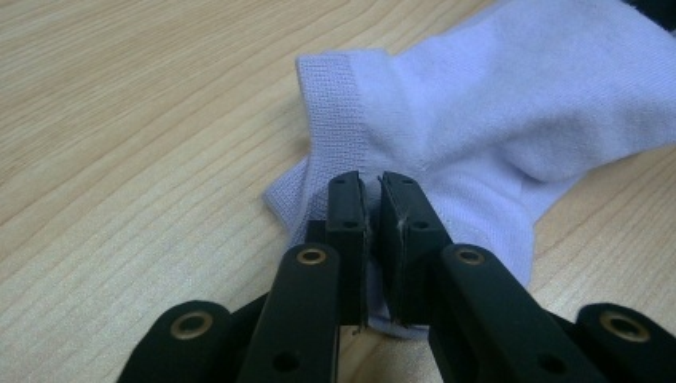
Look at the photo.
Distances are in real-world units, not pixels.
Q1. Please give distance of the point at <298, 146> from the point at <155, 78>. No need to be exact.
A1. 7 centimetres or so.

Q2. Determine the distance from the point at <397, 149> to the point at <386, 27>. No need to be exact.
A2. 8 centimetres

Q3. Quick sanity check: the point at <651, 173> more than 20 centimetres out from the camera? True or false?
A3. false

Q4. Guess how far the point at <155, 78> is from the lens. No need to be exact.
A4. 14 centimetres from the camera.

